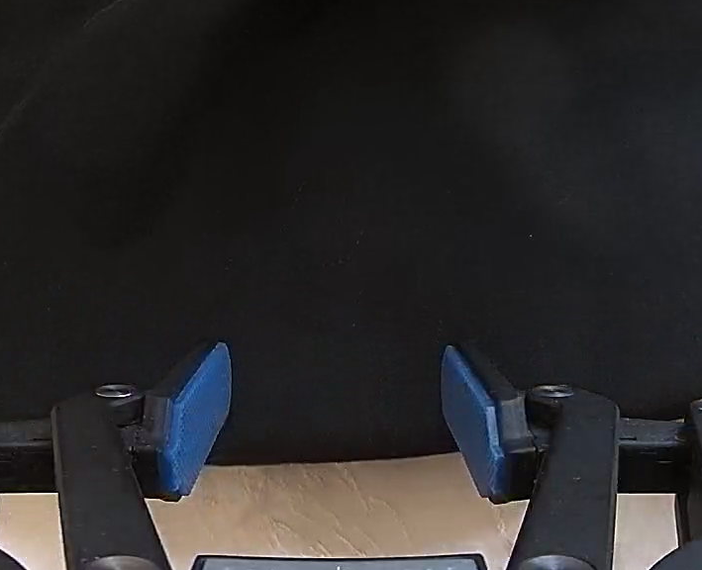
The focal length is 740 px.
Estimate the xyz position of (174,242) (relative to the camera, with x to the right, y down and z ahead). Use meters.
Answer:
(-0.049, -0.011, 0.204)

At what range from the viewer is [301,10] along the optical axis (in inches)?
8.63

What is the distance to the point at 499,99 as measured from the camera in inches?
7.89

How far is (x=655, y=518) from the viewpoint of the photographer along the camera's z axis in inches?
6.34

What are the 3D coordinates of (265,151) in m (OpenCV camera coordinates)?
(-0.024, -0.038, 0.208)

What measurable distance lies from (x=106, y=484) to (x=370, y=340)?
11.0cm

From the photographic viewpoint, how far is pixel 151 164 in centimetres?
21.2

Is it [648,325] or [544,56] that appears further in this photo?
[544,56]

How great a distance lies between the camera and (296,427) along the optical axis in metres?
0.181

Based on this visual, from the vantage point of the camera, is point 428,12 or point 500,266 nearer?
point 500,266

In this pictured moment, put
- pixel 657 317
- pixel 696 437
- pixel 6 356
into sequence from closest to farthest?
pixel 696 437
pixel 657 317
pixel 6 356

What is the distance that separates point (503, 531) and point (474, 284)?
0.205 ft

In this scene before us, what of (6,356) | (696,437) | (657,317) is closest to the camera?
(696,437)

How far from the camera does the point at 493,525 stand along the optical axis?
169 millimetres

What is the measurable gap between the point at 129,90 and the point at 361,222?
0.282 ft

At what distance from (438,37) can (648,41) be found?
0.064 metres

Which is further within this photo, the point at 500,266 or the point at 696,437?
the point at 500,266

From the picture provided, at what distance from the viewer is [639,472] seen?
9.5 cm

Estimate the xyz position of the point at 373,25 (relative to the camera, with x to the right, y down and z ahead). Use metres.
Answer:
(0.007, -0.079, 0.215)

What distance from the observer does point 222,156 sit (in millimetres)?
210

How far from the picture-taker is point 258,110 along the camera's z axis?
213mm

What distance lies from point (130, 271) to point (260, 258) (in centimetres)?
3.8

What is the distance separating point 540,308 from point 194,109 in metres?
0.117
